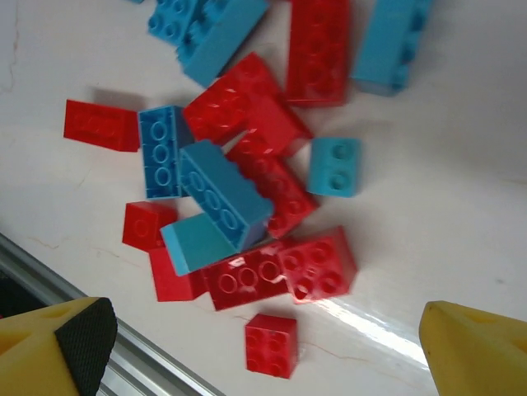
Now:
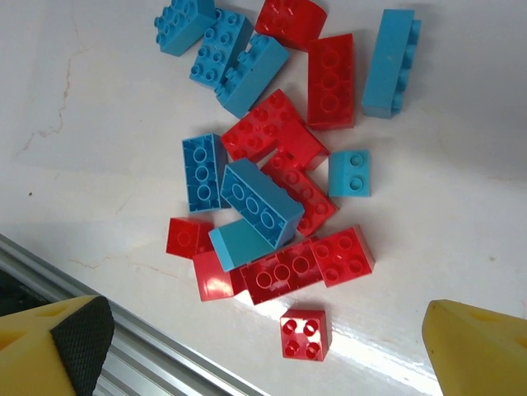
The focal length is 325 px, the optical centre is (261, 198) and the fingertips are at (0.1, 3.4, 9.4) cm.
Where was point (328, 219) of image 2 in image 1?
[306, 217]
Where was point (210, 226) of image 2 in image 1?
[172, 215]
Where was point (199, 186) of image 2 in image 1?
[158, 169]
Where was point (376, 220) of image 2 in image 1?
[363, 222]
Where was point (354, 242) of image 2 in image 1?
[329, 255]
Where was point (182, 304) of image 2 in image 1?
[145, 297]
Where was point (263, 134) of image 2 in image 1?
[232, 109]
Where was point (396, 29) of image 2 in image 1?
out of view
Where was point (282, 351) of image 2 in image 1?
[246, 363]
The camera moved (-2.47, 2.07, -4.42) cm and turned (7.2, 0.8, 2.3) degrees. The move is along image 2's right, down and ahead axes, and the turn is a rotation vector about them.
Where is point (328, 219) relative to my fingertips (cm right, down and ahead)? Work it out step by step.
Same point in image 1: (306, 217)
Lens distortion: small
With the camera's turn undone = (306, 217) rotated by (-7.2, -0.8, -2.3) degrees = (304, 257)
Disparity in y = 257 − 219 = 38 px
Pixels from centre = 257 − 198 = 59 px
Depth = (focal length × move down − pixels from centre × move ahead) / disparity = (325 × 2.07 − 59 × (-4.42)) / 38 = (672.75 − (-260.78)) / 38 = 933.53 / 38 = 24.6 cm
Right of the camera = (x − centre x) × depth / focal length = (328 − 261) × 24.6 / 325 = 5.1 cm
Down from the camera = (y − centre y) × depth / focal length = (219 − 198) × 24.6 / 325 = 1.6 cm
From the fingertips = (right, down, depth) − fingertips = (5.1, 1.6, 24.6) − (0.1, 3.4, 9.4) = (5.0, -1.8, 15.2) cm
Is that point where the fingertips would close? no
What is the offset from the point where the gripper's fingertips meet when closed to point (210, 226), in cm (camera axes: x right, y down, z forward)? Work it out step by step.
Same point in image 1: (172, 215)
Lens distortion: small
With the camera's turn undone = (172, 215) rotated by (-7.2, -0.8, -2.3) degrees = (167, 260)
Disparity in x = 167 − 210 = -43 px
Pixels from centre = 167 − 261 = -94 px
Depth = (focal length × move right − pixels from centre × move ahead) / disparity = (325 × (-2.47) − (-94) × (-4.42)) / (-43) = (-802.75 − 415.48) / (-43) = -1218.23 / (-43) = 28.3 cm
Right of the camera = (x − centre x) × depth / focal length = (210 − 261) × 28.3 / 325 = -4.4 cm
Down from the camera = (y − centre y) × depth / focal length = (226 − 198) × 28.3 / 325 = 2.4 cm
From the fingertips = (right, down, depth) − fingertips = (-4.4, 2.4, 28.3) − (0.1, 3.4, 9.4) = (-4.5, -1.0, 18.9) cm
Is that point where the fingertips would close? no
